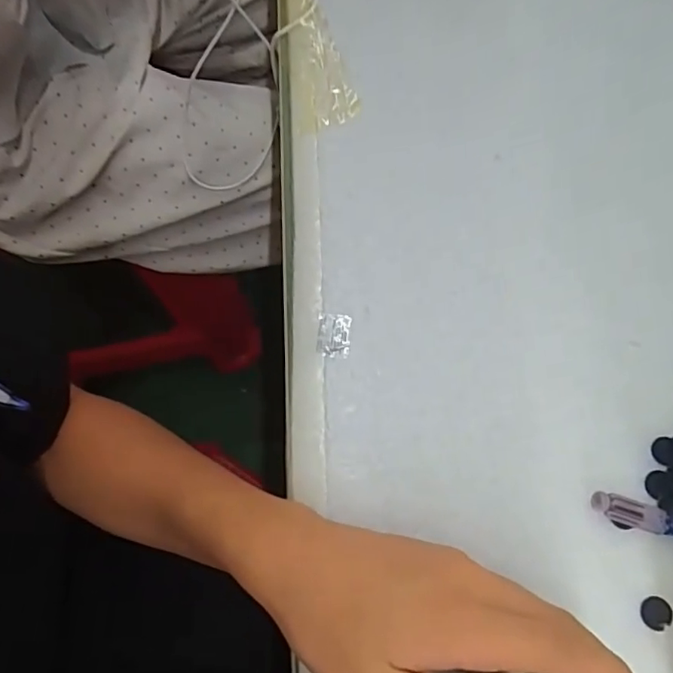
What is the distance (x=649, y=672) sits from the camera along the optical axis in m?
0.253

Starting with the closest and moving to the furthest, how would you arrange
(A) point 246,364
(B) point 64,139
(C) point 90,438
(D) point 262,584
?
(D) point 262,584, (C) point 90,438, (B) point 64,139, (A) point 246,364

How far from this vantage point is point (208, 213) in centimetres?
53.8

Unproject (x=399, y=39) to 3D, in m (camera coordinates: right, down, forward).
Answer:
(0.066, -0.312, 0.581)

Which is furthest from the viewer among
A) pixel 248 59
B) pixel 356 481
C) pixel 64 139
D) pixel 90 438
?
pixel 248 59

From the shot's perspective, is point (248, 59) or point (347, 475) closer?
point (347, 475)

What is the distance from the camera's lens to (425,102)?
68.1 cm

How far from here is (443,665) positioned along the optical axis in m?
0.194

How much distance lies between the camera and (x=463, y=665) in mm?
194

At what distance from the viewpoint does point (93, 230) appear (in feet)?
1.705

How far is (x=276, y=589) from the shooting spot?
22.2 cm

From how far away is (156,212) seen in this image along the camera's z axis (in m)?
0.513

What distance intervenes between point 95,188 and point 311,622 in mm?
437

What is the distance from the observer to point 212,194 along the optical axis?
505 millimetres

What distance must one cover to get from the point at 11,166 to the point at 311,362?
13.64 inches

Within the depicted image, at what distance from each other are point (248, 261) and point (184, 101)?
0.594ft

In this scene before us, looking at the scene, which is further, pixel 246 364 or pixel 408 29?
pixel 246 364

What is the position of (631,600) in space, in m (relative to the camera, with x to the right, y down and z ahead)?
(0.145, 0.131, 0.264)

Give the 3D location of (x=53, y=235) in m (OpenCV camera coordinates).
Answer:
(-0.267, -0.095, 0.519)

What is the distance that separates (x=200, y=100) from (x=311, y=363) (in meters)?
0.318

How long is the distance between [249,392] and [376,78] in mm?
640

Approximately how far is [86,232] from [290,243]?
0.291 m

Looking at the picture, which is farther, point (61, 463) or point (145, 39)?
point (145, 39)
